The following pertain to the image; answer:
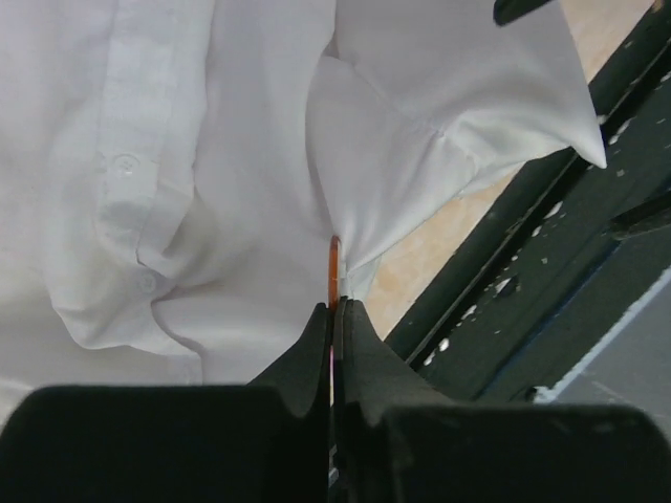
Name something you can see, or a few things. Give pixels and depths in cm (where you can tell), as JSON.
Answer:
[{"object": "brooch", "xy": [334, 266]}, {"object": "crumpled white shirt", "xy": [46, 157], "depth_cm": 24.1}]

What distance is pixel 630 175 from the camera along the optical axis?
1.007ft

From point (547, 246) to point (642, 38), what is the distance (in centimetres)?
14.3

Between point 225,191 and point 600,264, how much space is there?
10.79 inches

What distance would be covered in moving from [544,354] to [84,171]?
1.139ft

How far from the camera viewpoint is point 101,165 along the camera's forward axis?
0.238 m

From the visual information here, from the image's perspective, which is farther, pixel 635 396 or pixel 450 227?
pixel 635 396

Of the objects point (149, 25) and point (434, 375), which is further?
point (434, 375)

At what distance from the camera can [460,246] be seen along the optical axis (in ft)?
1.042

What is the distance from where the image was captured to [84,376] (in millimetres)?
286

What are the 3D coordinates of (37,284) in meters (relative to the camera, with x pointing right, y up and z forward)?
(-0.178, -0.020, 0.270)

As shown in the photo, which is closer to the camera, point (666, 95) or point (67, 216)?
point (67, 216)

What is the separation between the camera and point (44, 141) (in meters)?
0.239

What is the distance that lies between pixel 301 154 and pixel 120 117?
9.6cm

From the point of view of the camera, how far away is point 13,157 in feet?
0.787

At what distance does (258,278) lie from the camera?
25.4 cm

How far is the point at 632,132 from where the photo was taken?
0.969 ft

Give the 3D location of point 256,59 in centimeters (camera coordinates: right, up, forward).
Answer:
(-3.8, 9.1, 21.5)
